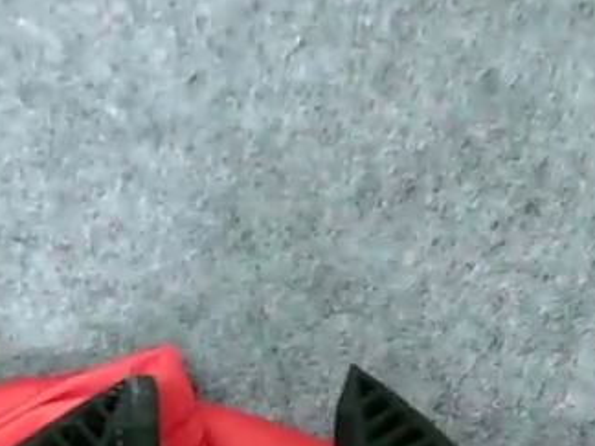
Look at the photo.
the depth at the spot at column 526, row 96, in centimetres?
16.8
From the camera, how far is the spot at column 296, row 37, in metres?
0.155
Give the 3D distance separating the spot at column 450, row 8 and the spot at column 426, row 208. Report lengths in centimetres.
3.7
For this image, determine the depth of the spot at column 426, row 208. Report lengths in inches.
6.6
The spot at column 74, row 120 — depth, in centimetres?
14.9
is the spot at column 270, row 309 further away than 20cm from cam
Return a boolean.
false
